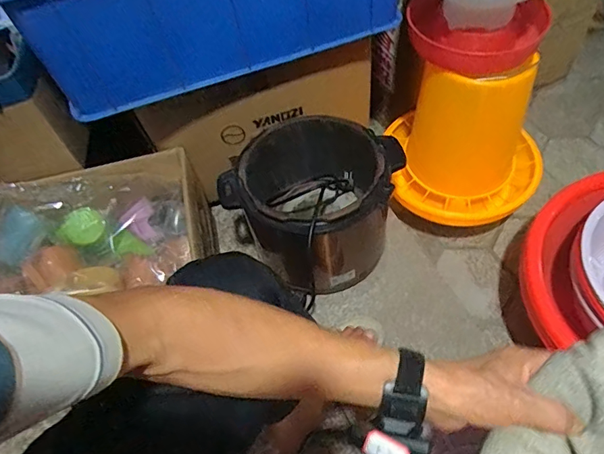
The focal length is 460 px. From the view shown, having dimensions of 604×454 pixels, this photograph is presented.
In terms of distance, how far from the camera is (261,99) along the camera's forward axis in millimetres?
882

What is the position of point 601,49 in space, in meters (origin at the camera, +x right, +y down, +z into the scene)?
(0.913, -0.538, 1.348)

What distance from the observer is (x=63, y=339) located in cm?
27.2

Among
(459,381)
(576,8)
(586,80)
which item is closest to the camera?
(459,381)

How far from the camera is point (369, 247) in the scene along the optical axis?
2.934 ft

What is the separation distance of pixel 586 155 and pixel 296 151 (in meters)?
0.749

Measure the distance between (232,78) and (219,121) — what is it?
0.117 m

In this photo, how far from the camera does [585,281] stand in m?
0.756

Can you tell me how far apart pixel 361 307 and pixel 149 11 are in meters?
0.616

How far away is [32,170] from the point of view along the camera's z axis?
906 mm

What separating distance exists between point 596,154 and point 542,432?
971 millimetres

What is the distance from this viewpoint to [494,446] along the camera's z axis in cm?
38.4

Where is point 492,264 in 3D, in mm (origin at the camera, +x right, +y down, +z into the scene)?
(418, 83, 975)

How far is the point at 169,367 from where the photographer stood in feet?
1.136

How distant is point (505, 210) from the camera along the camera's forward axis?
3.033 ft

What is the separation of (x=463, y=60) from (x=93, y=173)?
718 mm

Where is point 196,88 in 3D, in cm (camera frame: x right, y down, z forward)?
(-17.5, -23.1, 80.0)

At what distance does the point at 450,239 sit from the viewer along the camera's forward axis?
1.012m

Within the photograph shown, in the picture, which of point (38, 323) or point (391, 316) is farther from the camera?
point (391, 316)

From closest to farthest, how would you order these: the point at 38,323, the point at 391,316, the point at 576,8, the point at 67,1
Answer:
the point at 38,323, the point at 67,1, the point at 391,316, the point at 576,8

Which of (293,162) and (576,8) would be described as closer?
(293,162)

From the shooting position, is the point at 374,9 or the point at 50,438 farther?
the point at 374,9

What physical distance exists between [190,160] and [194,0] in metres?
0.337
